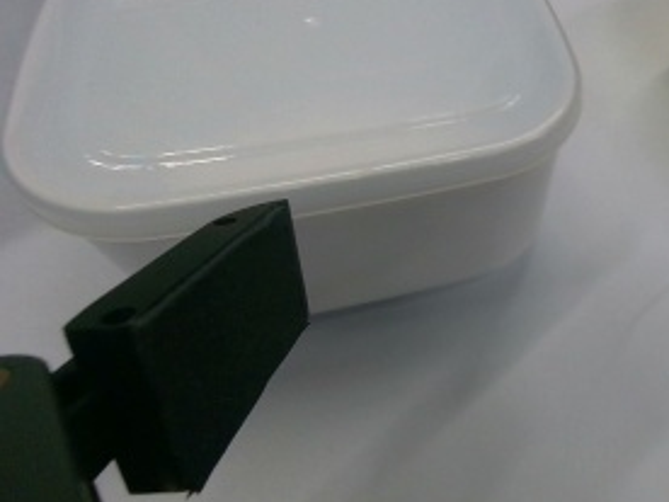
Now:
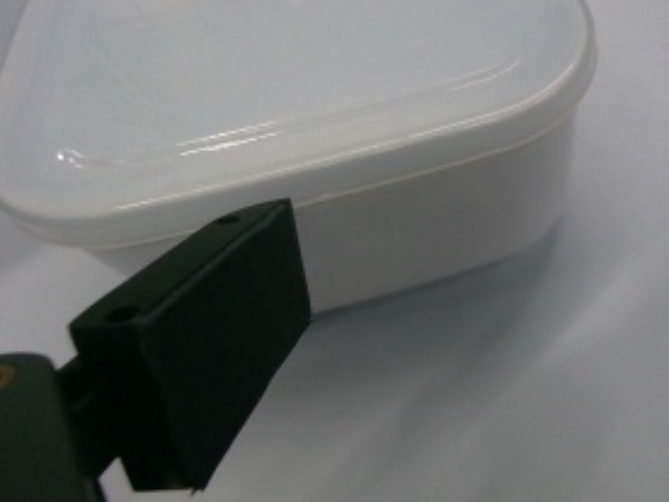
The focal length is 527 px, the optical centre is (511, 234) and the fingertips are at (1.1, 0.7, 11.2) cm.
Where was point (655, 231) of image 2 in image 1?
[619, 259]
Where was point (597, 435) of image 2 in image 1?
[564, 442]
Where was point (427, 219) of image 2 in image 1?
[417, 235]
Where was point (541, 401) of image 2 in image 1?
[515, 409]
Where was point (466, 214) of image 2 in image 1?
[453, 233]
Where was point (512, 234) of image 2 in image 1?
[493, 252]
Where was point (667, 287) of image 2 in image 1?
[628, 309]
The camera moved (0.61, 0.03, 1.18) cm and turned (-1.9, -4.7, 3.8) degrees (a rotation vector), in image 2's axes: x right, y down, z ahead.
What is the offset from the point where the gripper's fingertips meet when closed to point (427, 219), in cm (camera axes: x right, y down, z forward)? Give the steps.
Match in image 1: (417, 235)
Lens distortion: small
With the camera's turn undone = (417, 235) rotated by (1.9, 4.7, -3.8) degrees = (461, 222)
Parallax in x = 461 - 427 = 34 px
Pixels from centre = 461 - 511 = -50 px
Depth = (focal length * move right - pixels from centre * move ahead) / parallax = (527 * 0.61 - (-50) * 1.18) / 34 = (321.47 - (-59)) / 34 = 380.47 / 34 = 11.2 cm
Right of the camera = (x - centre x) * depth / focal length = (427 - 511) * 11.2 / 527 = -1.8 cm
Down from the camera = (y - centre y) * depth / focal length = (219 - 234) * 11.2 / 527 = -0.3 cm
Offset = (right, down, depth) - fingertips = (-1.8, -0.3, 11.2) - (1.1, 0.7, 11.2) = (-2.9, -1.0, 0.0) cm
Between the fingers? maybe
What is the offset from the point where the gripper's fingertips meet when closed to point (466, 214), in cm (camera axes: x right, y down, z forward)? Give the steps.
Match in image 1: (453, 233)
Lens distortion: small
With the camera's turn undone = (453, 233) rotated by (1.9, 4.7, -3.8) degrees = (496, 218)
Parallax in x = 496 - 466 = 30 px
Pixels from centre = 496 - 511 = -15 px
Depth = (focal length * move right - pixels from centre * move ahead) / parallax = (527 * 0.61 - (-15) * 1.18) / 30 = (321.47 - (-17.7)) / 30 = 339.17 / 30 = 11.3 cm
Right of the camera = (x - centre x) * depth / focal length = (466 - 511) * 11.3 / 527 = -1.0 cm
Down from the camera = (y - centre y) * depth / focal length = (214 - 234) * 11.3 / 527 = -0.4 cm
Offset = (right, down, depth) - fingertips = (-1.0, -0.4, 11.3) - (1.1, 0.7, 11.2) = (-2.1, -1.1, 0.1) cm
Between the fingers? maybe
